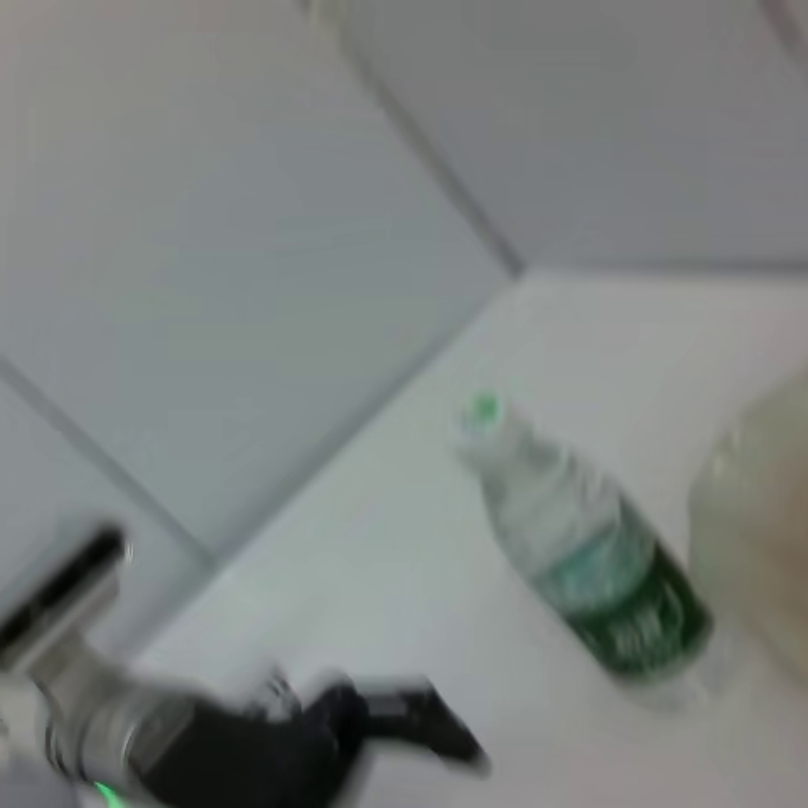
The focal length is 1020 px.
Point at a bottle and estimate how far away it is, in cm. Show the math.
Location: (576, 539)
Endpoints: (463, 410), (714, 693)
Size in the image = √((714 - 463)² + (693 - 410)²) = 378 px
True size ≈ 17.6 cm
Depth = focal length · true size / size in the image = 1020 · 17.6 / 378 = 47.5 cm
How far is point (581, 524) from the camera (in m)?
0.434
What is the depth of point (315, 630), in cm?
74.2
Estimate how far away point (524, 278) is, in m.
0.968
